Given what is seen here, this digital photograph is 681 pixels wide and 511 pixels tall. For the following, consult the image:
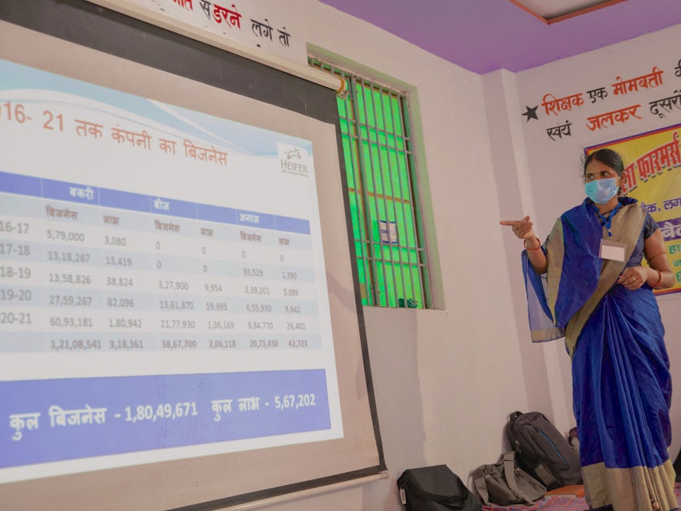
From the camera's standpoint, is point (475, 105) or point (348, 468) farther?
point (475, 105)

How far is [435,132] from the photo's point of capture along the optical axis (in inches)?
162

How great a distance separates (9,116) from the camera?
1.80 metres

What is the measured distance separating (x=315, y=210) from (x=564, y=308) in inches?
38.4

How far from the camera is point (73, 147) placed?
6.29 ft

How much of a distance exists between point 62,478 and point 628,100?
12.5 feet

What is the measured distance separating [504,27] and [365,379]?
2.33m

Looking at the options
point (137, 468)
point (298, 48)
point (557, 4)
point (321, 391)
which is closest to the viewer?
point (137, 468)

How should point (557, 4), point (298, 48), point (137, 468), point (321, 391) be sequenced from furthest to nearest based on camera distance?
point (557, 4)
point (298, 48)
point (321, 391)
point (137, 468)

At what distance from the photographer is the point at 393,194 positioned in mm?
3793

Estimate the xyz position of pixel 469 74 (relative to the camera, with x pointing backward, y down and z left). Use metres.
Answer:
(-4.57, -1.10, -0.79)

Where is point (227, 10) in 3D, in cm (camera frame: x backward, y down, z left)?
(-291, -94, 43)

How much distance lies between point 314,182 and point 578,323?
1095 mm

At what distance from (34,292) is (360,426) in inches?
49.1

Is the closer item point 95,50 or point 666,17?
point 95,50

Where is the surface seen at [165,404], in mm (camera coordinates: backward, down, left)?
(-1971, 388, 458)

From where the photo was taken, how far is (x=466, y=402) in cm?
380

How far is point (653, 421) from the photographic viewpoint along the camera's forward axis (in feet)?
8.53

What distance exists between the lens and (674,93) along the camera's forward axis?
14.0 feet

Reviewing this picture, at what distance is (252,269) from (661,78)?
3.10 metres

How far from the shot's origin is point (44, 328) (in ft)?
5.76

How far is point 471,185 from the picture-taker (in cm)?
434

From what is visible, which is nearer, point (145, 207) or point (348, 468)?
point (145, 207)
